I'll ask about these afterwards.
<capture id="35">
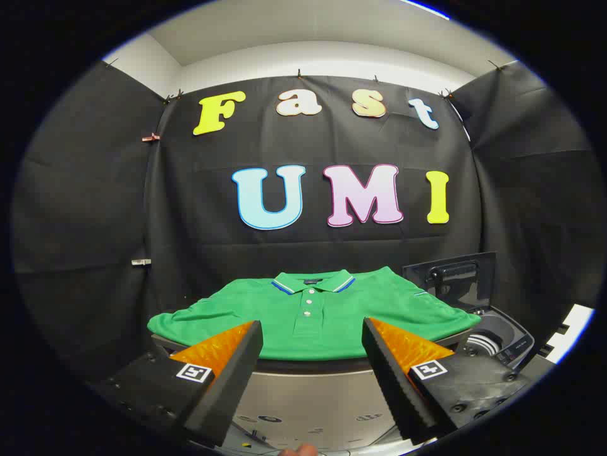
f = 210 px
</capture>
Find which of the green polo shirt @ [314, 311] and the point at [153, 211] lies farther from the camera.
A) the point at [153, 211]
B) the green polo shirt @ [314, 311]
A
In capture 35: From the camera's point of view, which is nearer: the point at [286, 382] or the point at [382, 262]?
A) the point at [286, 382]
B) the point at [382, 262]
A
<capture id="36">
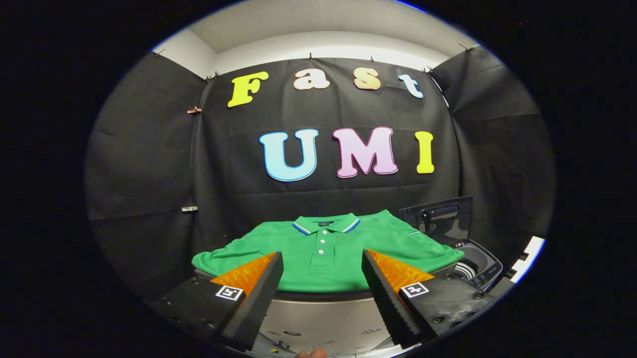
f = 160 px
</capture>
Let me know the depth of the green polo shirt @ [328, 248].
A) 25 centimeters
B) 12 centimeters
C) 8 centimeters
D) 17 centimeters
A
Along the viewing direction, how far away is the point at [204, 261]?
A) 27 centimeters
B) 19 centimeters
B
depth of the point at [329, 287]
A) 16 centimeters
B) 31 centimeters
A
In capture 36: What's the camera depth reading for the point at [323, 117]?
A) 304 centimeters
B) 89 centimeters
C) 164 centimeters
B
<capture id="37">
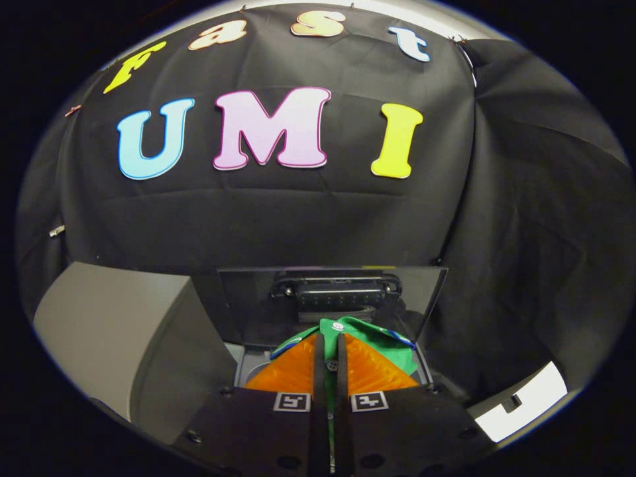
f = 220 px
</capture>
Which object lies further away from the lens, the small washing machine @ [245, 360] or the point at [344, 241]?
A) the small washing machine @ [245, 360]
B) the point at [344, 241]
B
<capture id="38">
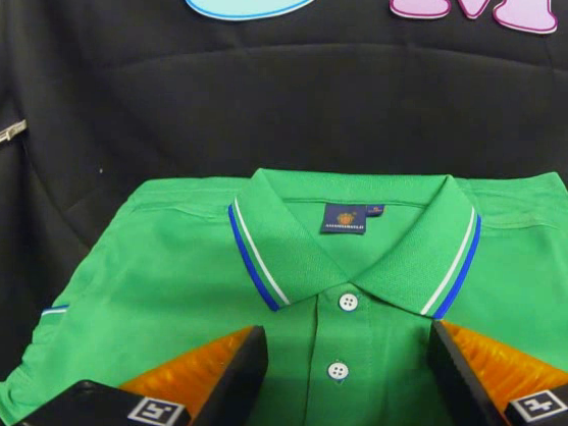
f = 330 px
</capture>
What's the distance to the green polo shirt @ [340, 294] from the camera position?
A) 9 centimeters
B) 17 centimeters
B
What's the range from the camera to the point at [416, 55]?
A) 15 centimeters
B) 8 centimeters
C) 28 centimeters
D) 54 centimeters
D
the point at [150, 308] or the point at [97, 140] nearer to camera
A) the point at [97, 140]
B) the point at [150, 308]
B
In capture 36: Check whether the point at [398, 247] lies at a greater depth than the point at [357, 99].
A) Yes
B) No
B
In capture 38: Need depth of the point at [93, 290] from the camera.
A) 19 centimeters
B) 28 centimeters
A
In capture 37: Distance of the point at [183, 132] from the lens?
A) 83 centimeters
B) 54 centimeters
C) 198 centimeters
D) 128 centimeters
B
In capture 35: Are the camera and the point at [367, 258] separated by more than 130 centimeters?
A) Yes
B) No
B
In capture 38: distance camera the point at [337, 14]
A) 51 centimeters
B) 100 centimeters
A
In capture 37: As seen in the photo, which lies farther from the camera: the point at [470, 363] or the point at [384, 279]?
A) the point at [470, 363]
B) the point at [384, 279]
A
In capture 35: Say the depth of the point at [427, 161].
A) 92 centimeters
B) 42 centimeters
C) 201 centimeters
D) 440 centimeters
A
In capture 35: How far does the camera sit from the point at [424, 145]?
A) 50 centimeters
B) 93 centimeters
B
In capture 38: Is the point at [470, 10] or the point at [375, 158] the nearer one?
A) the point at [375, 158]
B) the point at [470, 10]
B
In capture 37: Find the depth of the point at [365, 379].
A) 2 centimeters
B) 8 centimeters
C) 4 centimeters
B
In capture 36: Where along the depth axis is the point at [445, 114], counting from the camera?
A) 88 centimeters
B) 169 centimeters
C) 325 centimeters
A
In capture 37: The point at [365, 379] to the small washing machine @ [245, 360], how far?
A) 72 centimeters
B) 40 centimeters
B
